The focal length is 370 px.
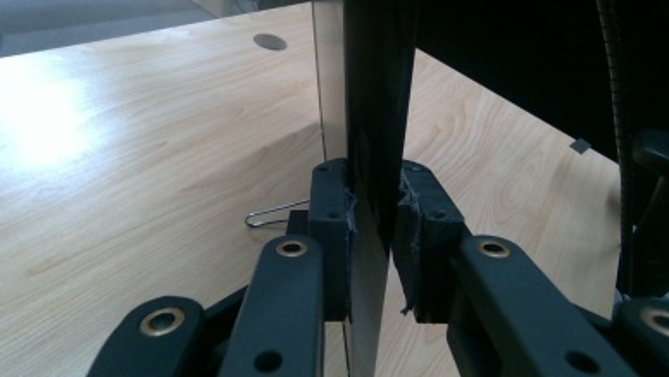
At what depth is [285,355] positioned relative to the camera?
50 mm

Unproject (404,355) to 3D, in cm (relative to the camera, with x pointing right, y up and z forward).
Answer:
(4.9, -11.8, 26.4)

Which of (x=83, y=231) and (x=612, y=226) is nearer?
(x=83, y=231)

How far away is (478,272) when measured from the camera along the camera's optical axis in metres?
0.067

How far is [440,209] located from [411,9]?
41 mm

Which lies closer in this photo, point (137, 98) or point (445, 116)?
point (137, 98)

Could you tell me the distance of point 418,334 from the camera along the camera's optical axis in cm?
27.7

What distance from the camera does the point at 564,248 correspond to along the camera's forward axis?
1.305 ft

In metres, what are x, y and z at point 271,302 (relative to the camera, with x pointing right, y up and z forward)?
(-0.010, -0.018, 0.060)

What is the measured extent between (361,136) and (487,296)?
0.136 ft

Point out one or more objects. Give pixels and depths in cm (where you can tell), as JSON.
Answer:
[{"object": "round grommet", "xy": [271, 43], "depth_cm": 53.3}, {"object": "thin wire clip", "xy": [271, 214]}]

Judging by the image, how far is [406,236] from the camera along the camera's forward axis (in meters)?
0.088

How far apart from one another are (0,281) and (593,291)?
1.577 feet

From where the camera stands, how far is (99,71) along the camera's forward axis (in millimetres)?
388

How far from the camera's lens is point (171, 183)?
0.313 m

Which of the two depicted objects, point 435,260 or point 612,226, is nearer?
point 435,260

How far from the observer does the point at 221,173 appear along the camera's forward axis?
13.27 inches

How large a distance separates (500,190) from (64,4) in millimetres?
1957
